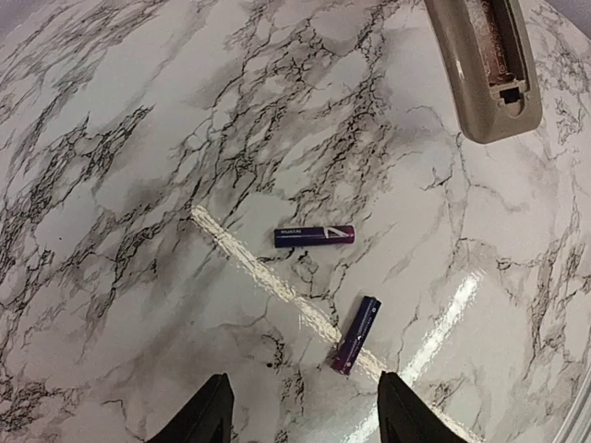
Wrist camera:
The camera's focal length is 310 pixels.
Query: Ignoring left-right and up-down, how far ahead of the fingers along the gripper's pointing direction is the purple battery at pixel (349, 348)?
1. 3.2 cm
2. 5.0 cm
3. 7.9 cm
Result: 2
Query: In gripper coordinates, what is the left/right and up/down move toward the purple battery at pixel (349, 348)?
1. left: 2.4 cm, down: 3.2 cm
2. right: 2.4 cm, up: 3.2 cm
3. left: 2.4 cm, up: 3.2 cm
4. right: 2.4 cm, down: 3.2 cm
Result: 4
